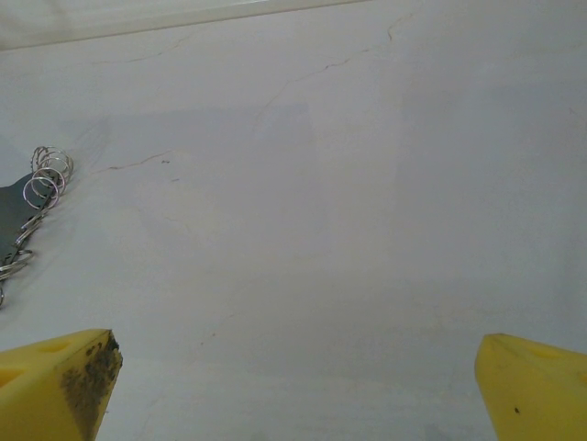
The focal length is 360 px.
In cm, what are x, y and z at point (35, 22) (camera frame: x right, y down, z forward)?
(-31.8, -24.5, 44.3)

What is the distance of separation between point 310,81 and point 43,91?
0.928 ft

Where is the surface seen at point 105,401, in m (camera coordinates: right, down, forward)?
(-0.047, 0.046, 0.090)

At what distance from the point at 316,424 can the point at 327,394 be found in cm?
1.2

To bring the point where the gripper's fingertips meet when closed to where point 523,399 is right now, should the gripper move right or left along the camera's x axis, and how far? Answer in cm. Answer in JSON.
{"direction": "right", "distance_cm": 4.8}

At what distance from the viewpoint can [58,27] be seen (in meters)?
0.444

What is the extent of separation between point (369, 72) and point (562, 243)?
18.6 cm

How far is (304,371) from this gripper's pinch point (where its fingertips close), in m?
0.070

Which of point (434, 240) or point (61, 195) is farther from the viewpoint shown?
point (61, 195)

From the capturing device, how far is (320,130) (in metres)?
0.253

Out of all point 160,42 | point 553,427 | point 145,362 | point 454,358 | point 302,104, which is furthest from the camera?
point 160,42

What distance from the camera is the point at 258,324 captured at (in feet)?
0.567

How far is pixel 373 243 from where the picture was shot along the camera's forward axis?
0.621 ft

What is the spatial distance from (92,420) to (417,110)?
0.802ft

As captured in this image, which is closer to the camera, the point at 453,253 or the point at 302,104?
the point at 453,253

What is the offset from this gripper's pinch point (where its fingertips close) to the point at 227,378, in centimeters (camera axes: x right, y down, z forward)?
(-3.0, 3.6, 6.5)

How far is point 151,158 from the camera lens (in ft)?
0.876

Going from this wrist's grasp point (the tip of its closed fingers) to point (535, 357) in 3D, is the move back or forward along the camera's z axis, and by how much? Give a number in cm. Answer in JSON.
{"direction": "back", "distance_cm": 1.8}

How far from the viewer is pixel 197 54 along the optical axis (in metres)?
0.355

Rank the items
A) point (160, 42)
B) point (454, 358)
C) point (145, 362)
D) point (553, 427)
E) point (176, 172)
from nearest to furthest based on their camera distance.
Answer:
point (553, 427) < point (454, 358) < point (145, 362) < point (176, 172) < point (160, 42)

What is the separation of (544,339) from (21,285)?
0.897 feet

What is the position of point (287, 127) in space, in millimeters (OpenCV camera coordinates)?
(-3, -67, 261)

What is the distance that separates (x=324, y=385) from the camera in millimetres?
151

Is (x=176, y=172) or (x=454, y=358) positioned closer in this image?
(x=454, y=358)

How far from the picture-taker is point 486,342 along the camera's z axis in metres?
0.090

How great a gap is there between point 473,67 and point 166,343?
0.278 metres

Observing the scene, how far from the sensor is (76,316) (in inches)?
7.57
